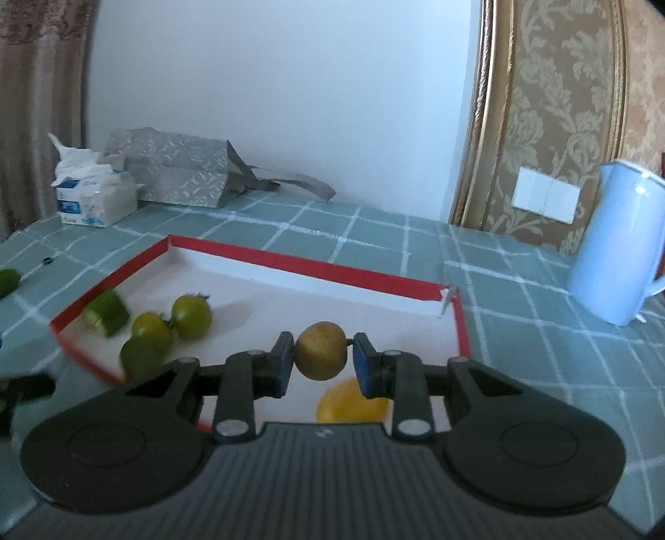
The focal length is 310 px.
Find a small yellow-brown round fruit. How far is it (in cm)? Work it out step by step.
Position in the image: (319, 351)
Edge pixels: (320, 322), (320, 380)
Apparent size = 380 - 322 = 58 px
Physical size ~ 2.7 cm
Distance = focal length * physical size / apparent size = 310 * 2.7 / 58 = 14.4 cm
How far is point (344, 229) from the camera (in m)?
0.488
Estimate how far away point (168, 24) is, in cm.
64.0
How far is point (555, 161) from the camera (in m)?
0.516
